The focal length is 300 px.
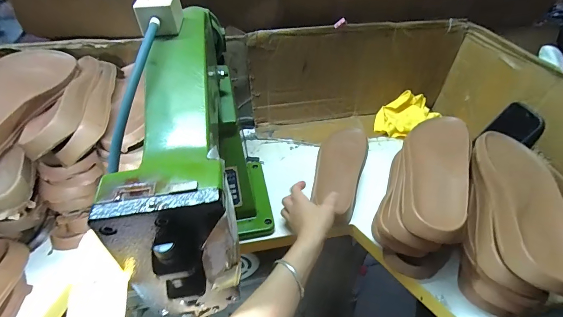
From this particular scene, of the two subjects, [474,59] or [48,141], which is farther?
[474,59]

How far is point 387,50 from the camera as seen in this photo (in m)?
0.72

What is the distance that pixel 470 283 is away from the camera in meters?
0.45

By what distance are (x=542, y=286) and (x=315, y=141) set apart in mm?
484

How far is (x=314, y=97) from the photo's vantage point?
30.56 inches

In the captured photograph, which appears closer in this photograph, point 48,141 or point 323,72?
point 48,141

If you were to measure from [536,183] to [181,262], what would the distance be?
1.691ft

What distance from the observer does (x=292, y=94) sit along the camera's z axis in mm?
763

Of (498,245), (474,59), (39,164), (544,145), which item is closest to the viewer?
(498,245)

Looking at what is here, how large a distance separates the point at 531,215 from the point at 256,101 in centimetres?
57.0

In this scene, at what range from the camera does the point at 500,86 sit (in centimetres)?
63.9

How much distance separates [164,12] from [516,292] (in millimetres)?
547

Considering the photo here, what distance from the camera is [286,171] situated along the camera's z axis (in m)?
0.68

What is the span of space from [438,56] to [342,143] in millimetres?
329

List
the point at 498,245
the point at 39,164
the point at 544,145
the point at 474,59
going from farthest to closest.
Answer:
the point at 474,59
the point at 544,145
the point at 39,164
the point at 498,245

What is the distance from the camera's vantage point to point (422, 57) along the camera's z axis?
0.74 metres

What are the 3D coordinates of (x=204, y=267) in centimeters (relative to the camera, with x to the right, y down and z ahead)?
(-5.2, 7.4, 20.5)

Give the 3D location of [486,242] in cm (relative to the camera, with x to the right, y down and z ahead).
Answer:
(28.3, 11.6, 41.6)

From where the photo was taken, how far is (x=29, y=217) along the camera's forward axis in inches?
18.96

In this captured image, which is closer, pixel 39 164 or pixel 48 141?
pixel 48 141

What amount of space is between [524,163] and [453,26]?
379 mm

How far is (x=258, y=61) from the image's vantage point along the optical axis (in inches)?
27.05

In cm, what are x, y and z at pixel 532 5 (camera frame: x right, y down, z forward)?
(71.0, -43.1, 85.0)
